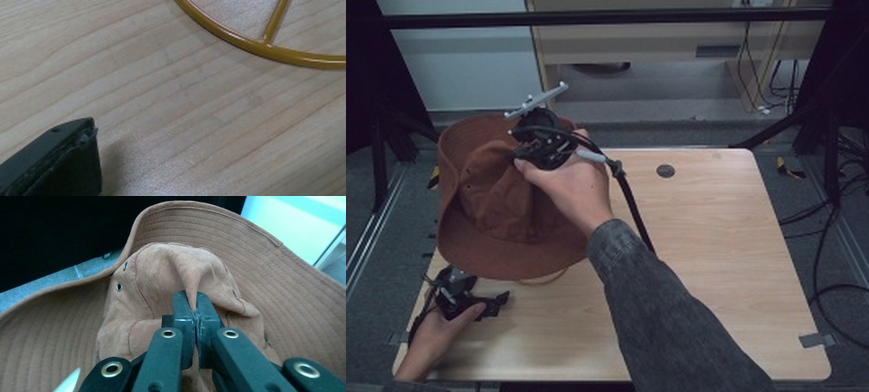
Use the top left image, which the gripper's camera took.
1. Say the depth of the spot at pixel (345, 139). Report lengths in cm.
11.4
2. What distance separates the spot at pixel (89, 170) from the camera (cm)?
8.7
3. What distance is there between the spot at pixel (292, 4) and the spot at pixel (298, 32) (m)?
0.019
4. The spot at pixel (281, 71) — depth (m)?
0.134
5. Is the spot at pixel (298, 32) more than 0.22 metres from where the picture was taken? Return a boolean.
False
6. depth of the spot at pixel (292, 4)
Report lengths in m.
0.152
